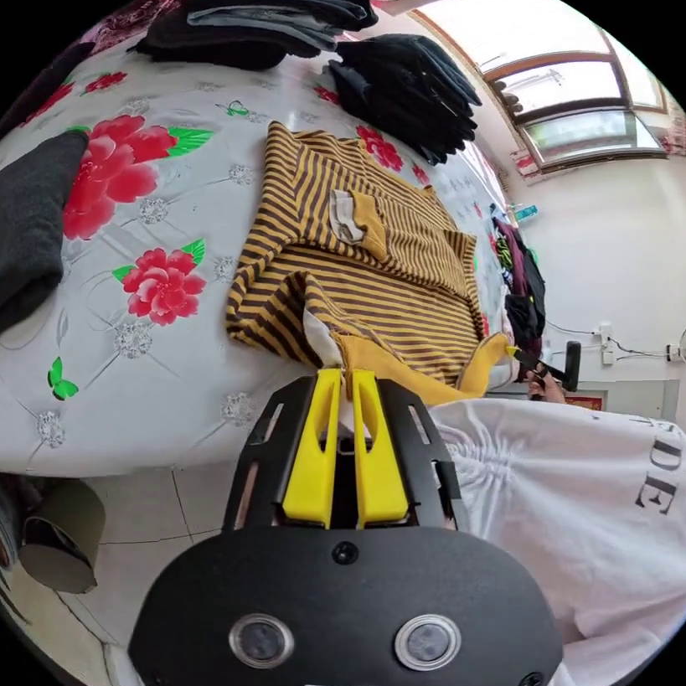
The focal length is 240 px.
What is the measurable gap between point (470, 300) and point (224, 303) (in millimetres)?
553

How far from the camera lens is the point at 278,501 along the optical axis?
5.8 cm

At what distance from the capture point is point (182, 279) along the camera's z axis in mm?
200

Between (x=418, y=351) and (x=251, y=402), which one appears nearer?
(x=251, y=402)

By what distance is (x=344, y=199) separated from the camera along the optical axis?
1.068 feet

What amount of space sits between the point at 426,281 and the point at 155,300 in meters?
0.425

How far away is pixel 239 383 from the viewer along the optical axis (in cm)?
21.9

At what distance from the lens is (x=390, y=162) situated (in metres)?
0.464

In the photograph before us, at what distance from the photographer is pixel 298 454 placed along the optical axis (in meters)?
0.073

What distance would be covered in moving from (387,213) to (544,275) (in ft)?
7.117

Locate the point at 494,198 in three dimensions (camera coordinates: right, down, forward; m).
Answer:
(0.993, -1.002, 1.236)

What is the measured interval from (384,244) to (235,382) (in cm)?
29.1

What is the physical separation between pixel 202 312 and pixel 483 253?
0.925 meters

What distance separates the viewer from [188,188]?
0.205m

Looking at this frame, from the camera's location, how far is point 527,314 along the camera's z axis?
0.867 meters

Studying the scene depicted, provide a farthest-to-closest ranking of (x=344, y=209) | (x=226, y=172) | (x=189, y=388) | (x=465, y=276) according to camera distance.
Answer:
(x=465, y=276), (x=344, y=209), (x=226, y=172), (x=189, y=388)

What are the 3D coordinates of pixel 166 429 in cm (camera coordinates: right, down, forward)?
(-16.0, 7.2, 16.9)

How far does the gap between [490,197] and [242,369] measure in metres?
1.644

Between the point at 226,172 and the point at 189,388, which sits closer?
the point at 189,388

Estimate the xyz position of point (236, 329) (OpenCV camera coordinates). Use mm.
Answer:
(-106, -15, 224)

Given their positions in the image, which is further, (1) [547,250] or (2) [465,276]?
(1) [547,250]

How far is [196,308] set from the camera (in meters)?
0.205

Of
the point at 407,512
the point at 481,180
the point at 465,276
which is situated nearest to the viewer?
the point at 407,512
